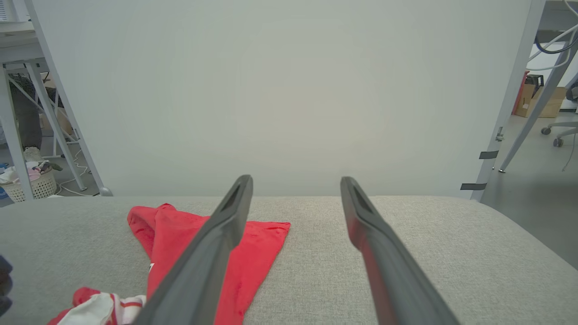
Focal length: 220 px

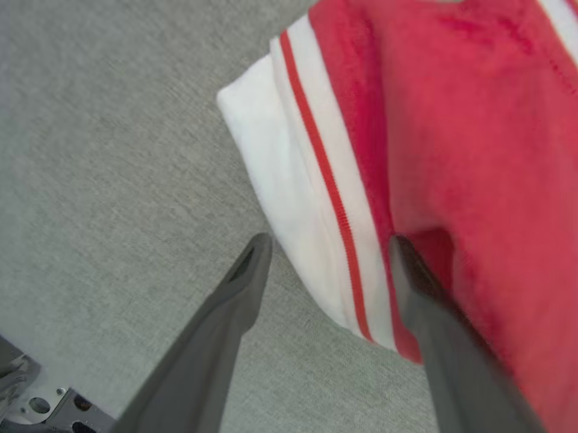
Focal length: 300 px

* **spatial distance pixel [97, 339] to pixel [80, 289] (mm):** 25
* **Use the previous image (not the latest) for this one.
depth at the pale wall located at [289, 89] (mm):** 541
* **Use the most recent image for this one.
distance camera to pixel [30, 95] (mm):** 116
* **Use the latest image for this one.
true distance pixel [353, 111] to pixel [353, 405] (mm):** 126
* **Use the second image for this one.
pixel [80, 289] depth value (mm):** 135
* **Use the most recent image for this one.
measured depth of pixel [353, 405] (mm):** 131
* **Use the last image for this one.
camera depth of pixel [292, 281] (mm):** 121
